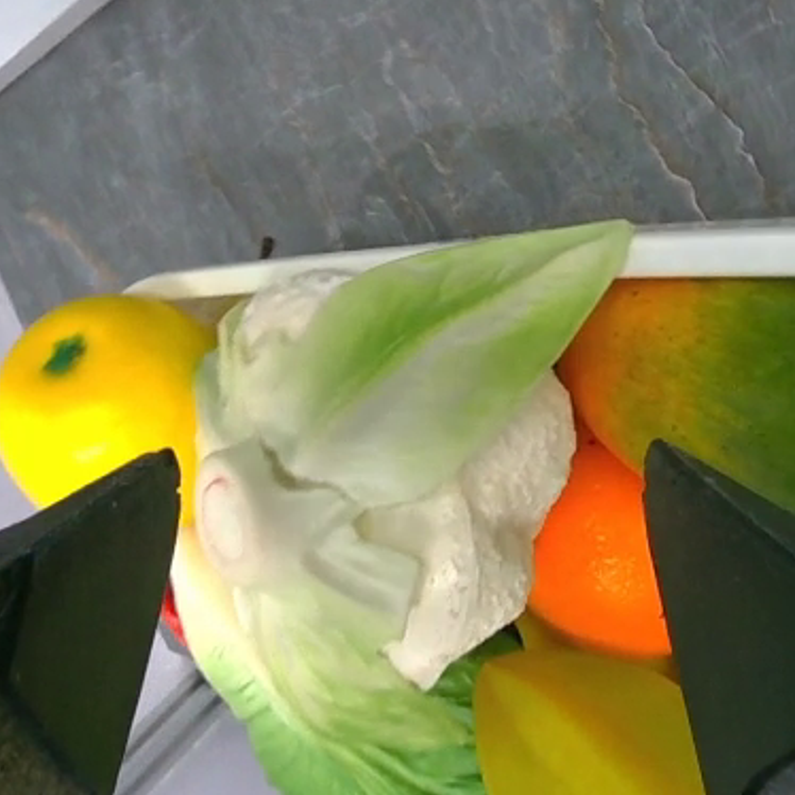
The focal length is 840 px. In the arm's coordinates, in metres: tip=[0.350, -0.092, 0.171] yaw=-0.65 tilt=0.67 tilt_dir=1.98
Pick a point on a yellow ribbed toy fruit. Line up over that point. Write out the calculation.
Yellow ribbed toy fruit: pixel (94, 394)
Spot straight below the gripper: (509, 373)
Error right in the image: about -0.124 m
Error up in the image: about -0.043 m
Image right, in the arm's axes = (cos(yaw), sin(yaw)) = (cos(-0.65), sin(-0.65)) = (0.796, -0.605)
Image up, in the arm's axes = (-sin(yaw), cos(yaw)) = (0.605, 0.796)
Move = error right * image right + error up * image up = -0.124 * (0.796, -0.605) + (-0.043) * (0.605, 0.796) = (-0.125, 0.041) m
Target = tip + move = (0.350, -0.092) + (-0.125, 0.041) = (0.225, -0.051) m
Length of the move = sqrt((-0.125)^2 + 0.041^2) = 0.132 m
Already lined up (within 0.02 m)? 0.132 >= 0.02, so no
